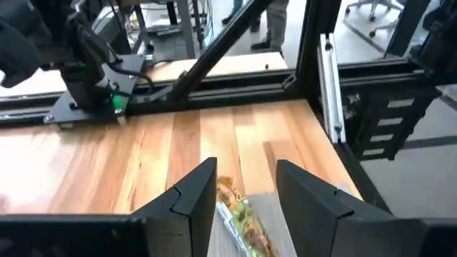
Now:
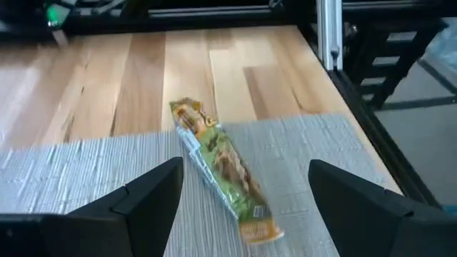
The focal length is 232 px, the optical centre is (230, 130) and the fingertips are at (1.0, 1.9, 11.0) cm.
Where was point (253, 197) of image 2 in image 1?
out of view
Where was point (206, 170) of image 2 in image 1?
[238, 238]
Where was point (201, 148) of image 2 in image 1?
[233, 219]
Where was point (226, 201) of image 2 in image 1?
out of view
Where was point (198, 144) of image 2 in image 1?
[230, 215]
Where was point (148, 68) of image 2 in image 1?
[188, 144]
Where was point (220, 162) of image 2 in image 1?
[248, 233]
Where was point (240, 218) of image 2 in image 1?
out of view
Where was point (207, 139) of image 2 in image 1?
[237, 212]
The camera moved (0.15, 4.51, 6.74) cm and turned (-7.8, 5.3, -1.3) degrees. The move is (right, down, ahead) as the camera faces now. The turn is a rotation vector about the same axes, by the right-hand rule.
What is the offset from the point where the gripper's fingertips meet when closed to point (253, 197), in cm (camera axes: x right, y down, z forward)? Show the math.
Match in image 1: out of view, so can't triangulate
Depth by eye ≈ 14.4 cm
Right of the camera = (x - centre x) · depth / focal length = (253 - 230) · 14.4 / 232 = 1.4 cm
Down from the camera = (y - centre y) · depth / focal length = (197 - 130) · 14.4 / 232 = 4.2 cm
Offset = (right, down, depth) - fingertips = (1.4, 4.2, 14.4) - (1.0, 1.9, 11.0) = (0.4, 2.3, 3.4) cm
Between the fingers? no
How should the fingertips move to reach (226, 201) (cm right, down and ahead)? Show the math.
Match in image 1: out of view, so can't triangulate
Depth by eye ≈ 14.5 cm
Right of the camera = (x - centre x) · depth / focal length = (226 - 230) · 14.5 / 232 = -0.2 cm
Down from the camera = (y - centre y) · depth / focal length = (201 - 130) · 14.5 / 232 = 4.4 cm
Offset = (right, down, depth) - fingertips = (-0.2, 4.4, 14.5) - (1.0, 1.9, 11.0) = (-1.2, 2.5, 3.5) cm
Between the fingers? no
